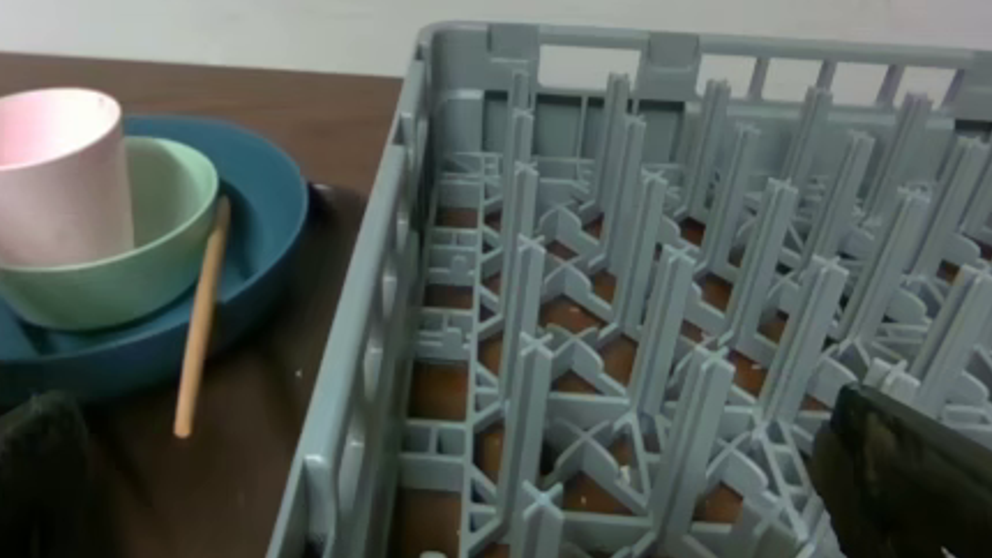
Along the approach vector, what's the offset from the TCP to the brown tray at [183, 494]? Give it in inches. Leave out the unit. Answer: 5.2
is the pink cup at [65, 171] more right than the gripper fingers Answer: no
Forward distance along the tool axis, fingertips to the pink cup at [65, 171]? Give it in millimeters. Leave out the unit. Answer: 206
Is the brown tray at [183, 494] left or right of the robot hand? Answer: left
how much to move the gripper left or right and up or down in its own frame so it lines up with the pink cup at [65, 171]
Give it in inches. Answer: left: 6.1, down: 2.0
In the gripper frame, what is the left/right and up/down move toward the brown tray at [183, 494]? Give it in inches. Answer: left: 3.8, down: 5.9
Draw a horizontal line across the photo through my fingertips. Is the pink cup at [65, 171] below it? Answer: no
